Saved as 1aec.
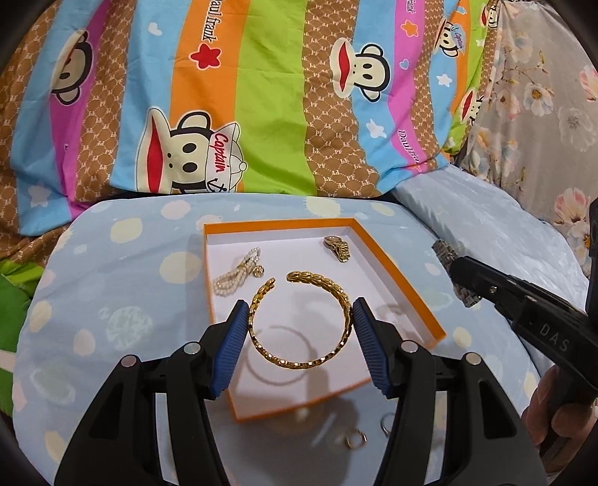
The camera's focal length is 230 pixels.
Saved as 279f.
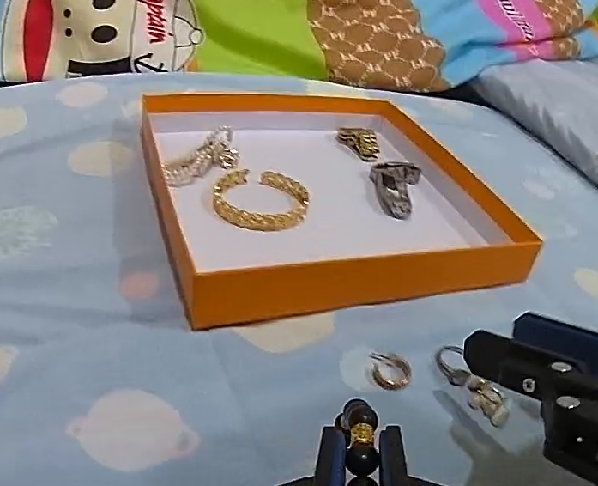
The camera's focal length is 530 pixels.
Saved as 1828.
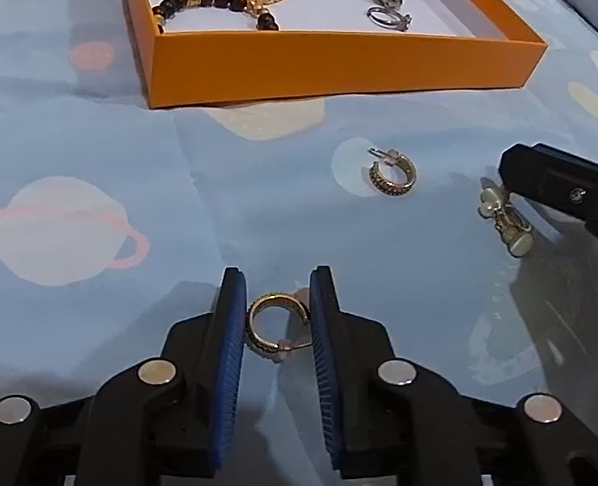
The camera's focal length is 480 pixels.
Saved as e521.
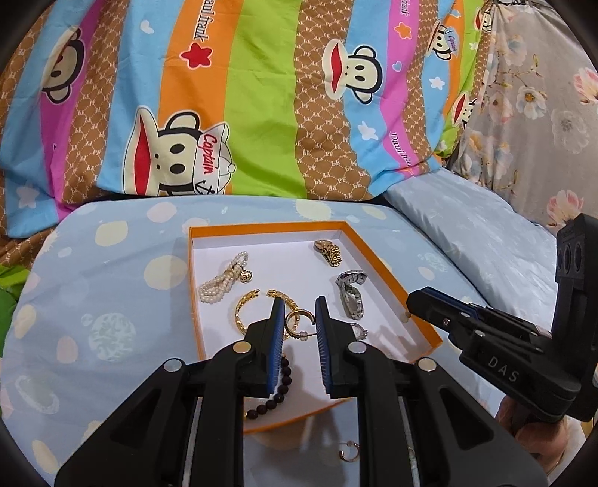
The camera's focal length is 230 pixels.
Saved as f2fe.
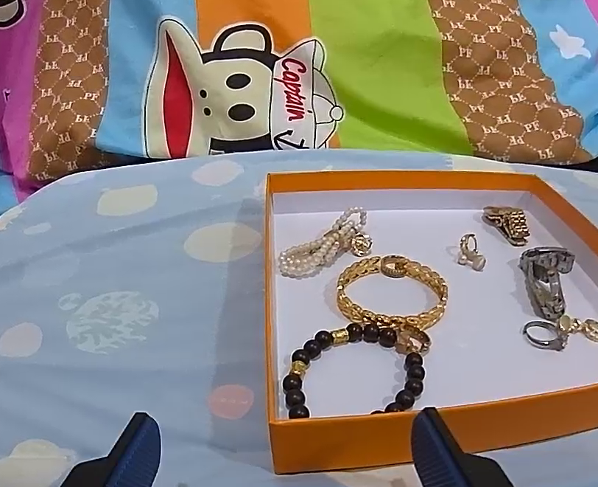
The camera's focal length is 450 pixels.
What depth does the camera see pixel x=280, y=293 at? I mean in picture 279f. Approximately 9.4 inches
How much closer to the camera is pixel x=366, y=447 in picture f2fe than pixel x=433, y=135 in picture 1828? 2.2 inches
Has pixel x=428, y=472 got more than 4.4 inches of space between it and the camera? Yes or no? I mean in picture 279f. Yes
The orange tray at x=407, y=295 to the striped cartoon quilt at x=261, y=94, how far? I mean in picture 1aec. Approximately 17.2 inches
